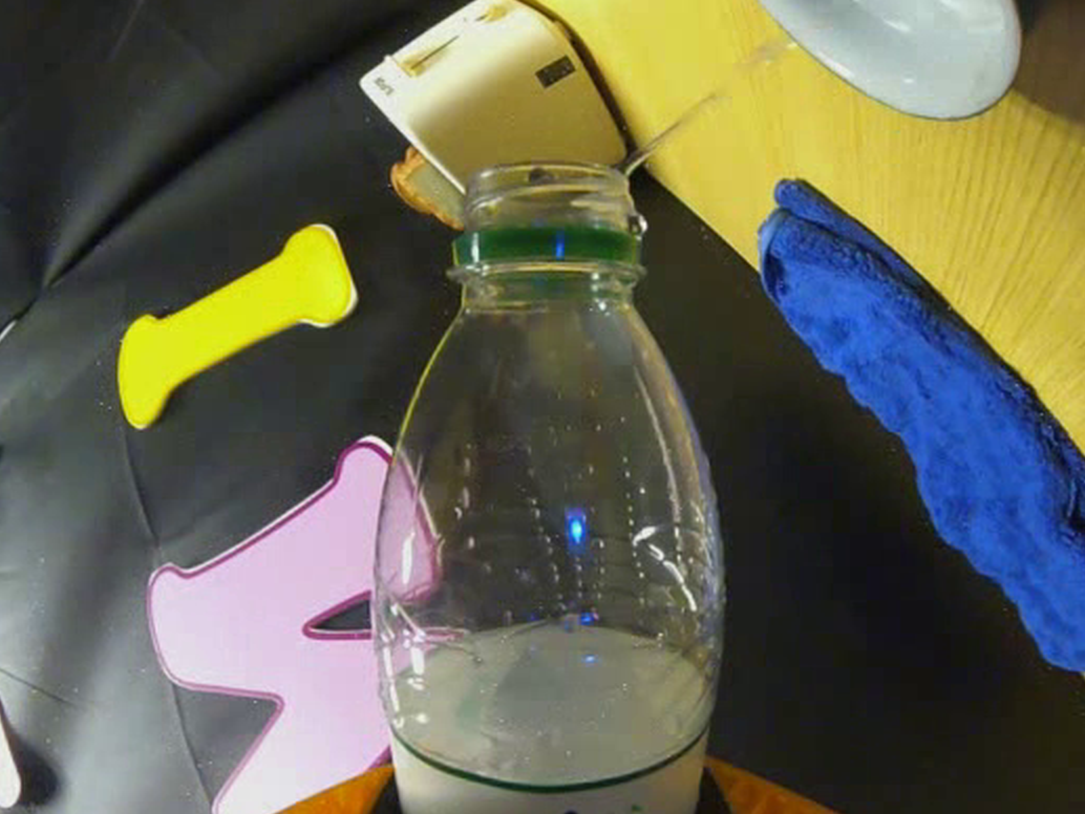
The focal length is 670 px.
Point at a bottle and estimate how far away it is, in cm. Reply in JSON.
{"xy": [544, 550], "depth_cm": 9.6}
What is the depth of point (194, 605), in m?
0.48
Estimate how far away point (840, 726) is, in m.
0.33
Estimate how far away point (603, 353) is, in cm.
9.8
